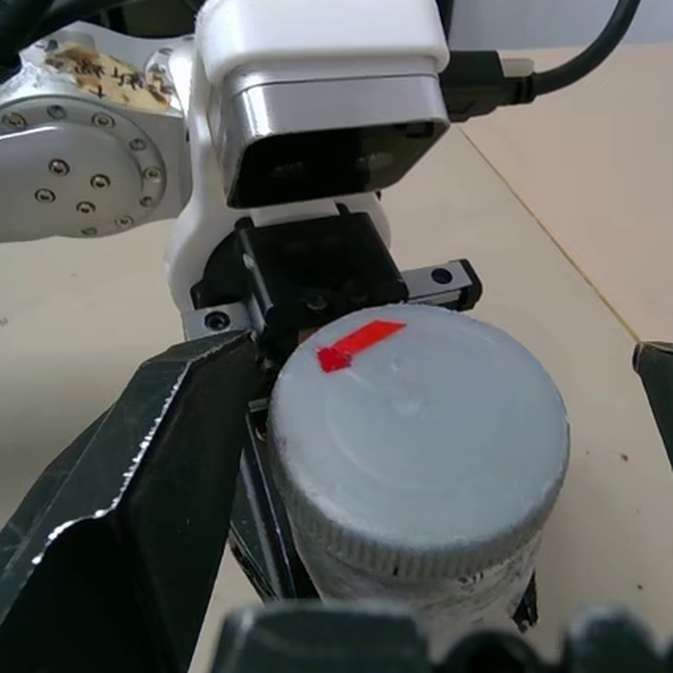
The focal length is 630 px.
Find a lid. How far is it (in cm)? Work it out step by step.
Pixel: (418, 430)
Endpoints: (270, 441), (569, 441)
Apparent span = 569 - 270 = 299 px
True span: about 4.4 cm
Depth = focal length * true span / apparent span = 630 * 4.4 / 299 = 9.3 cm
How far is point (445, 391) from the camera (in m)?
0.099
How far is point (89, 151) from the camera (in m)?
0.185
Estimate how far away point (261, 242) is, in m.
0.153
